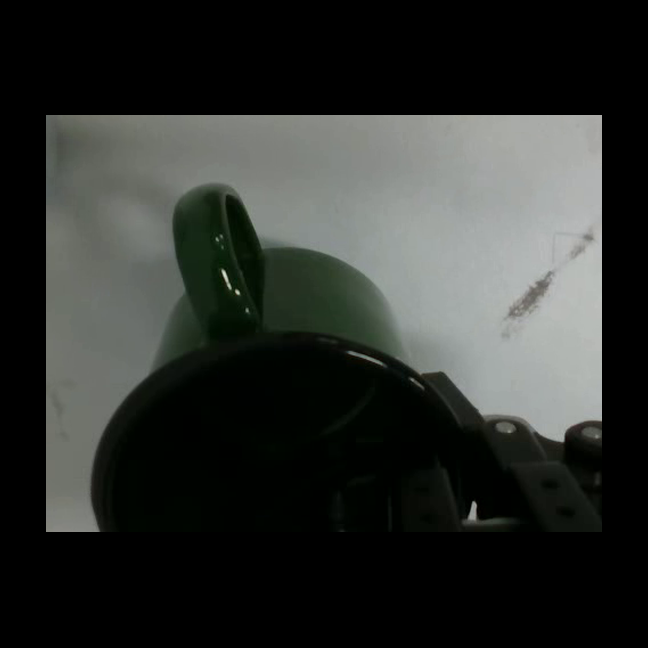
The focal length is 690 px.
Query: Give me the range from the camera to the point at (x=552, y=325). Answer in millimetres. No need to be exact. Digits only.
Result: 237
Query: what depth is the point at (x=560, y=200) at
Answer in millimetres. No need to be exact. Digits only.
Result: 229
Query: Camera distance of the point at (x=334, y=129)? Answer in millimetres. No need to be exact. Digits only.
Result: 222
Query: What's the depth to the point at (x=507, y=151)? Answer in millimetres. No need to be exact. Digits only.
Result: 225
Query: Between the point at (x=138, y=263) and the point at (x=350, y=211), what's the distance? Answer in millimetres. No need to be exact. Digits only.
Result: 72
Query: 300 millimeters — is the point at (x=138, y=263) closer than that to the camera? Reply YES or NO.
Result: YES.
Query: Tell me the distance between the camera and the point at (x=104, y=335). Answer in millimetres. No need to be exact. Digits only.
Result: 232
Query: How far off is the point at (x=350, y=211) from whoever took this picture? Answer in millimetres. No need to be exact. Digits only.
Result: 227
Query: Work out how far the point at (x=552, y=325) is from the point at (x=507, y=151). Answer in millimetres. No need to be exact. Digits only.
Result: 61
